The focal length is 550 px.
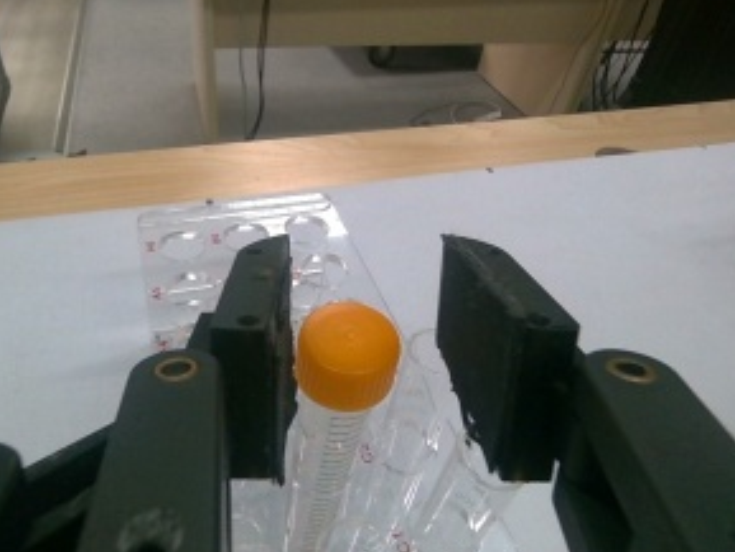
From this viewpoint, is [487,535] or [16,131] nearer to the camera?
[487,535]

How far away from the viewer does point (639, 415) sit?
65mm

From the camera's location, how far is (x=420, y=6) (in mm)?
1485

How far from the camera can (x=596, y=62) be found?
1730mm

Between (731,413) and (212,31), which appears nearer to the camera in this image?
(731,413)

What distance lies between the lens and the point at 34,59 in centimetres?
195.7

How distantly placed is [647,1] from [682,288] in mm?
1632

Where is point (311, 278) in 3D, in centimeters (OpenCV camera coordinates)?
(-2.0, 0.1, 19.7)

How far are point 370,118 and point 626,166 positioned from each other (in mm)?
1515

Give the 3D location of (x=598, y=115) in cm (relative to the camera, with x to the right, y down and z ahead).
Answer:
(21.8, -15.2, 54.8)

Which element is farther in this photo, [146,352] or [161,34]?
[161,34]

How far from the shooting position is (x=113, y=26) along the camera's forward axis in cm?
229.3

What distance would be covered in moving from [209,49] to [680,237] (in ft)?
4.322

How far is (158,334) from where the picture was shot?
0.170 meters

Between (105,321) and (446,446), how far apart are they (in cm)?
18.1

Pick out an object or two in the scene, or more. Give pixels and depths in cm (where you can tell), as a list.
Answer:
- orange-capped tube [347, 357]: 9.1 cm
- clear rack [204, 242]

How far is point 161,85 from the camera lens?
1920 millimetres

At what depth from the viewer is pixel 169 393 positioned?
2.53 inches
